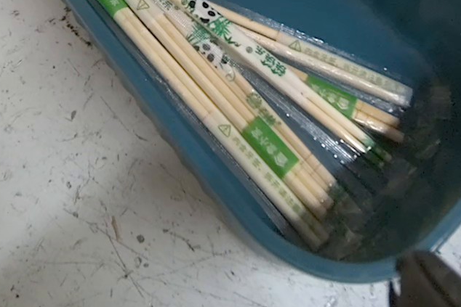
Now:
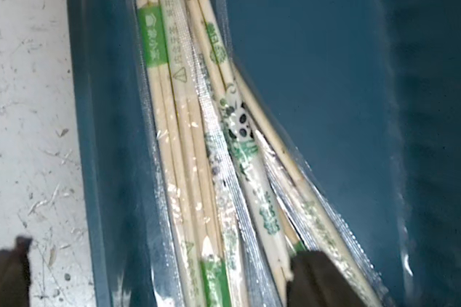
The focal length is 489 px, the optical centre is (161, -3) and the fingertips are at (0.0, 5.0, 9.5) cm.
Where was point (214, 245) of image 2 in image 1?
[245, 113]
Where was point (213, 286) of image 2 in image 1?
[266, 141]
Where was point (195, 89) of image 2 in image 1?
[158, 10]
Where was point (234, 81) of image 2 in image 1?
out of view
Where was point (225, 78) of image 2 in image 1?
out of view
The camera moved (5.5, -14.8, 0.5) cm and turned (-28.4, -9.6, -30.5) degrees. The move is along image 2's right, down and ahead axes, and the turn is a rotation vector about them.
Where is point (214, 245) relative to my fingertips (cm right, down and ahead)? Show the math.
Match in image 1: (245, 113)
Lens distortion: small
Without the rotation = (245, 113) rotated by (28.4, 9.6, 30.5) degrees = (320, -73)
Disparity in y = -73 - 245 = -318 px
Pixels from centre = -73 - (-3) = -70 px
Depth = (focal length × move down - pixels from centre × move ahead) / disparity = (489 × (-14.8) - (-70) × 0.5) / (-318) = (-7237.2 - (-35)) / (-318) = -7202.2 / (-318) = 22.6 cm
Right of the camera ≈ 2.5 cm
Down from the camera ≈ 10.8 cm
Offset = (right, down, depth) - fingertips = (2.5, 10.8, 22.6) - (0.0, 5.0, 9.5) = (2.5, 5.8, 13.1) cm
Between the fingers? no
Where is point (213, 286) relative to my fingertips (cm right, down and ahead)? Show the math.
Match in image 1: (266, 141)
Lens distortion: small
Without the rotation = (266, 141) rotated by (28.4, 9.6, 30.5) degrees = (321, -40)
Disparity in y = -40 - 286 = -326 px
Pixels from centre = -40 - (-3) = -37 px
Depth = (focal length × move down - pixels from centre × move ahead) / disparity = (489 × (-14.8) - (-37) × 0.5) / (-326) = (-7237.2 - (-18.5)) / (-326) = -7218.7 / (-326) = 22.1 cm
Right of the camera ≈ 2.3 cm
Down from the camera ≈ 12.3 cm
Offset = (right, down, depth) - fingertips = (2.3, 12.3, 22.1) - (0.0, 5.0, 9.5) = (2.3, 7.3, 12.6) cm
Between the fingers? no
